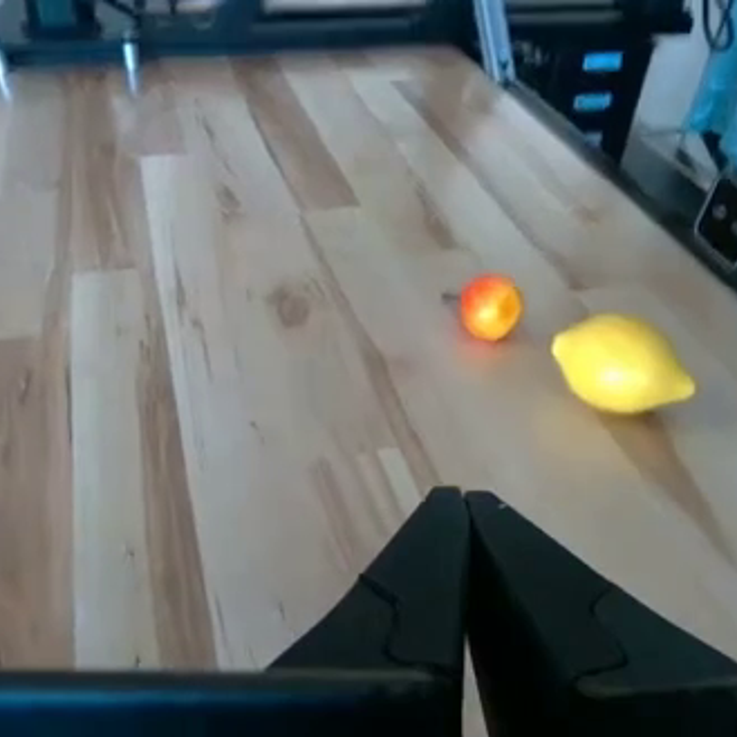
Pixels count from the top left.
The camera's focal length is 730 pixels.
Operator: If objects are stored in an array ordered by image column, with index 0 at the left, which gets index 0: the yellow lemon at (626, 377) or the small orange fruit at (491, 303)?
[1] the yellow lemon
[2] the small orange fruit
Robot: 2
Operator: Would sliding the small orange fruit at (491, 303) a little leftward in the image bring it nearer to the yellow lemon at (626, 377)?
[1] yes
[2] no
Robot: 2
